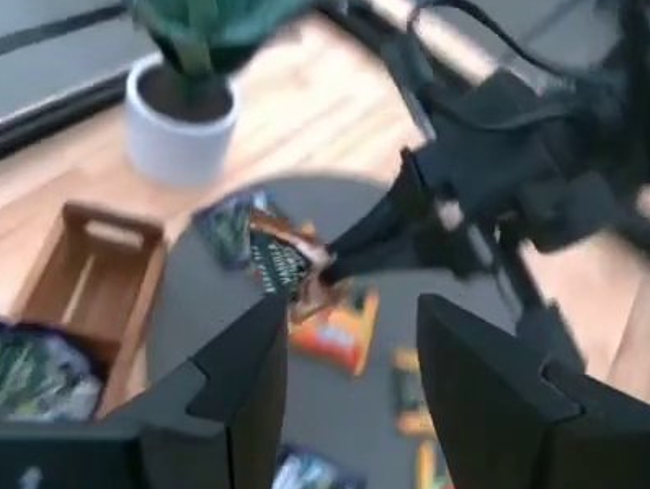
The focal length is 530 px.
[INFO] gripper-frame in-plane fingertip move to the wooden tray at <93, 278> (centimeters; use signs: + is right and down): (-16.8, 11.2)
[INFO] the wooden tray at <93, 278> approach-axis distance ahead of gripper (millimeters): 257
